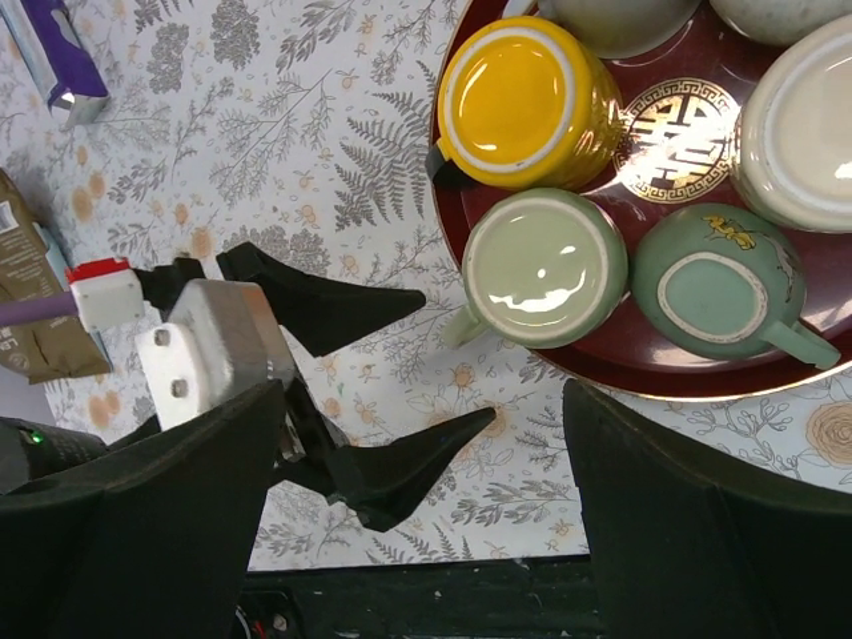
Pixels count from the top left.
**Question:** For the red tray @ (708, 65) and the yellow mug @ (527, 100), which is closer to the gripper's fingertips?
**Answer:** the yellow mug

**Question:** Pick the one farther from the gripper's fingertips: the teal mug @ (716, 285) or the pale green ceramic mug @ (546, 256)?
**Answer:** the teal mug

